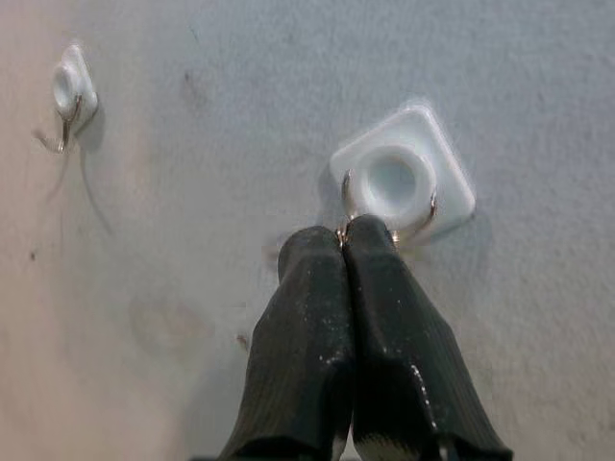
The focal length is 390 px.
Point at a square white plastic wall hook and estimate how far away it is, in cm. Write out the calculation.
Location: (400, 165)
Edges: (375, 126), (429, 235)
Span in pixels = √((429 - 375)² + (235 - 126)²) = 122 px
Physical span ≈ 4.1 cm
Distance = focal length × physical span / span in pixels = 390 × 4.1 / 122 = 13.1 cm
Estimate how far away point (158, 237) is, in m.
0.222
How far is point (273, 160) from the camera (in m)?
0.164
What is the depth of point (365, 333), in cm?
6.2
